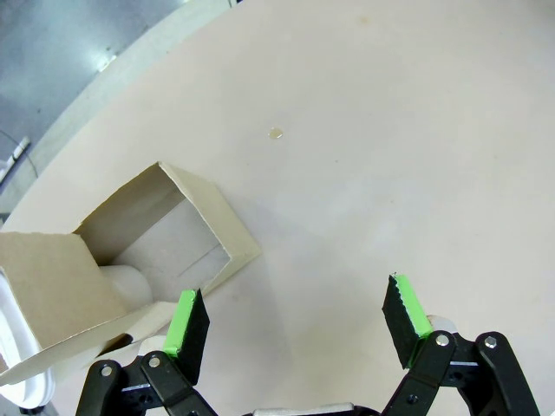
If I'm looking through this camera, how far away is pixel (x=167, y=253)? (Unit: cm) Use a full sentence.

From the viewpoint of this photo, pixel (x=167, y=253) is 29.2 centimetres away.

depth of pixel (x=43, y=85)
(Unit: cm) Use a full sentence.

In camera coordinates, pixel (x=43, y=85) has a depth of 154.7 centimetres.

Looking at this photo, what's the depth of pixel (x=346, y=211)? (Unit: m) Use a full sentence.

In camera coordinates, pixel (x=346, y=211) has a depth of 0.268 metres.

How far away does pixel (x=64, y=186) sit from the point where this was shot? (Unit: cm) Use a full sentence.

Looking through the camera, pixel (x=64, y=186) is about 32.9 centimetres away.

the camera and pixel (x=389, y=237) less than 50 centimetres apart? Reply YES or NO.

YES

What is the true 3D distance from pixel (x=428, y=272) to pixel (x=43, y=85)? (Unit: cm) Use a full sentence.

The 3D distance between pixel (x=428, y=272) and pixel (x=43, y=85) comes to 230.4 centimetres.

